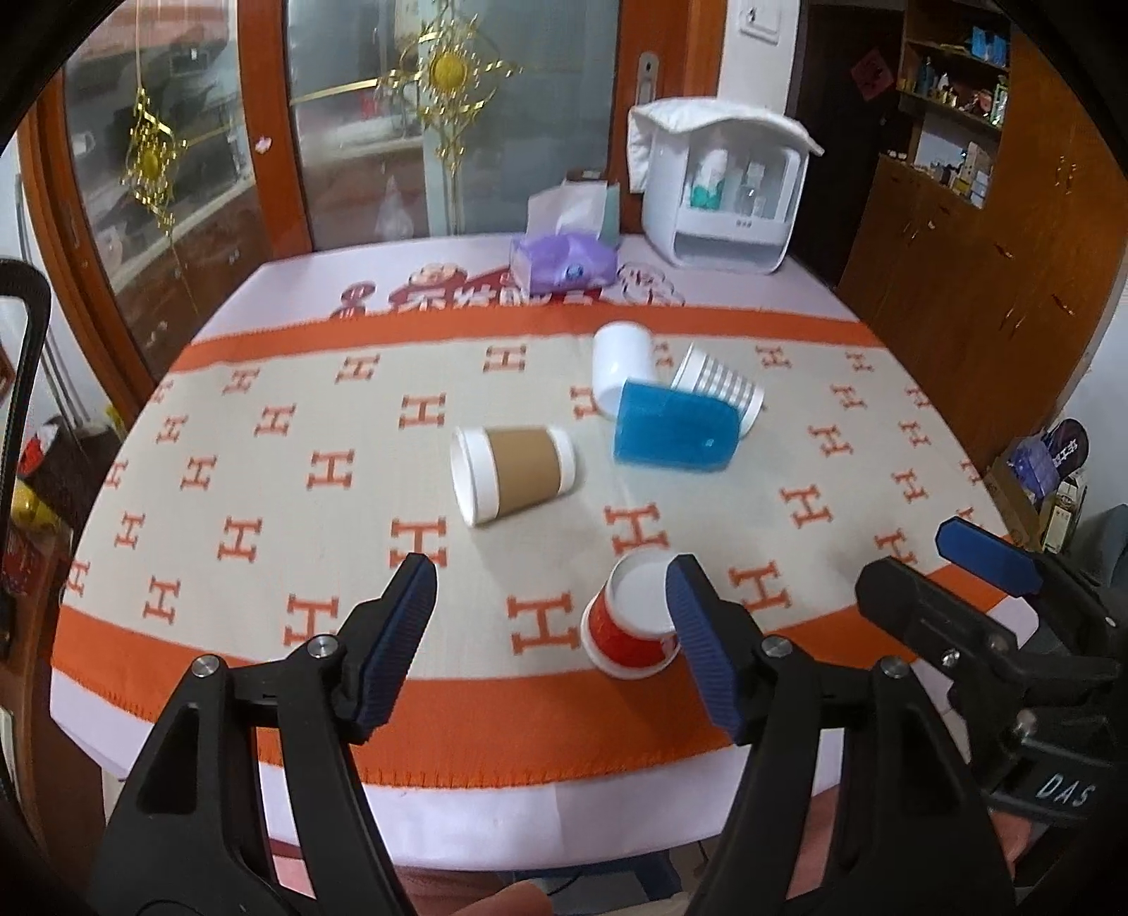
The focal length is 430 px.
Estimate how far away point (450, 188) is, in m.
0.729
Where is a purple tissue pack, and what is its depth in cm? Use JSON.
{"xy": [564, 264], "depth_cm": 58.1}
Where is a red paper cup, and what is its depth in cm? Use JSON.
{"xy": [630, 621], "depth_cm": 22.3}
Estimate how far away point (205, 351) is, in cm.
50.6
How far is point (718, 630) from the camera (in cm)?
8.4
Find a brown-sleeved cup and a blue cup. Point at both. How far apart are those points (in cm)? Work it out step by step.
Brown-sleeved cup: pixel (514, 474), depth ≈ 31.6 cm
Blue cup: pixel (672, 426), depth ≈ 35.3 cm
Difference in the image plane ≈ 13.4 cm
Depth difference = 35.3 - 31.6 = 3.7 cm
Straight-line distance = sqrt(difference in the image plane^2 + depth difference^2) = sqrt(13.4^2 + 3.7^2) = 13.9 cm
